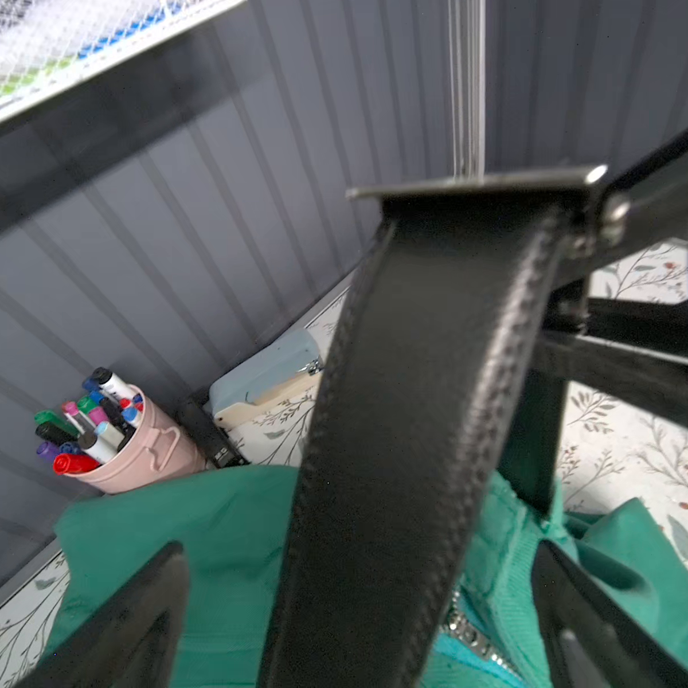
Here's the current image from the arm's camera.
The gripper needs to line up with the blue stapler located at 281,374; what side-to-side move does that take? A rough figure will do. Tell me briefly.
=> Close to 3 inches left.
Question for the scene: gripper goes 7.6 inches ahead in its facing direction — is the blue stapler located at 281,374 still beyond it? (Y/N)
=> Y
